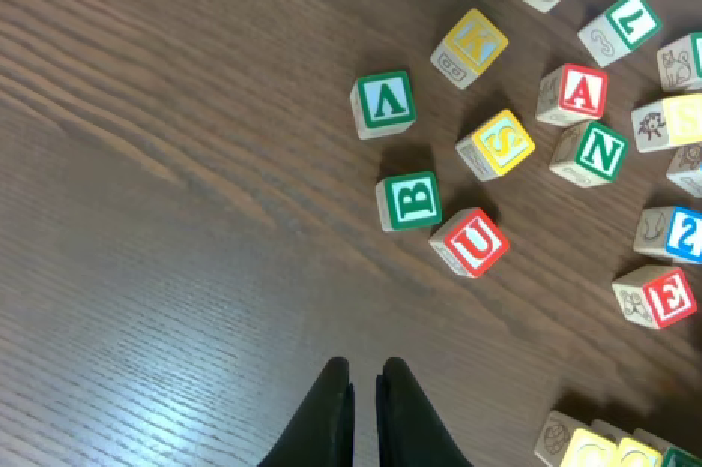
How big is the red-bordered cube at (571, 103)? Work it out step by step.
True size ~ 3.6 cm
Edges: (569, 125), (576, 65)
Apparent size = sqrt((576 - 569)**2 + (125 - 65)**2) = 60 px
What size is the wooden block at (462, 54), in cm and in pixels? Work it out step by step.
True size ~ 3.9 cm
Edges: (445, 74), (491, 24)
Apparent size = sqrt((491 - 445)**2 + (74 - 24)**2) = 68 px
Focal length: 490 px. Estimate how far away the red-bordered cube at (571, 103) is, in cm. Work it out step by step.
Depth = focal length * true size / apparent size = 490 * 3.6 / 60 = 29.4 cm
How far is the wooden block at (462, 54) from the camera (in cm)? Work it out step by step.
Depth = focal length * true size / apparent size = 490 * 3.9 / 68 = 28.1 cm
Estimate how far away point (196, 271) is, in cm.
28.9
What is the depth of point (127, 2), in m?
0.292
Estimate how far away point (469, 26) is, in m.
0.289
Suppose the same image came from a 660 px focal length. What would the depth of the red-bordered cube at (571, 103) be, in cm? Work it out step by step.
Depth = focal length * true size / apparent size = 660 * 3.6 / 60 = 39.6 cm
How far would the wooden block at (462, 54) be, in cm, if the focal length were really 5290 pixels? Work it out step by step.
Depth = focal length * true size / apparent size = 5290 * 3.9 / 68 = 303.4 cm
